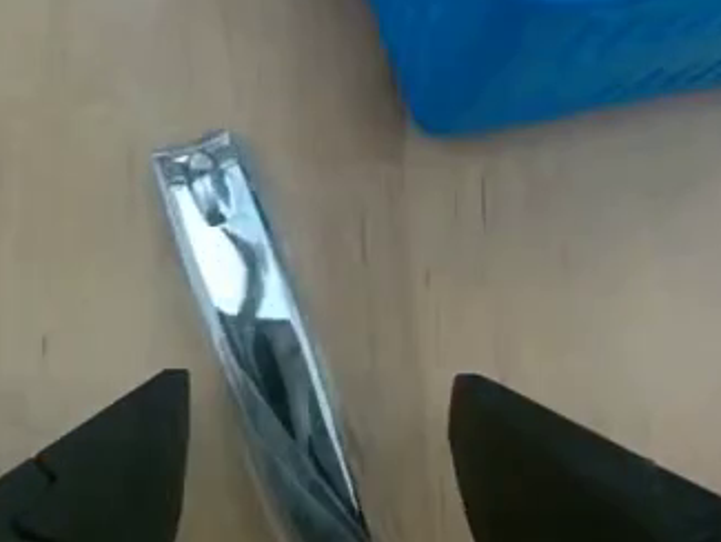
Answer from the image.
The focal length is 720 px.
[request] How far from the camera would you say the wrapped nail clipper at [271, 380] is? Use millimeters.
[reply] Approx. 107 millimeters
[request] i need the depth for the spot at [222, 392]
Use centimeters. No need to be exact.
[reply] Approx. 11 centimeters
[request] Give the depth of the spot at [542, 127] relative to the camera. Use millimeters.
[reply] Approx. 143 millimeters
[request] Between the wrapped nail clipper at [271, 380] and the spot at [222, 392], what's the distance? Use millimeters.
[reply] Approx. 11 millimeters
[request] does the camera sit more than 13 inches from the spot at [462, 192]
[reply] No
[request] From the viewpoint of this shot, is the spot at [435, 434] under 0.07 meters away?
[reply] No
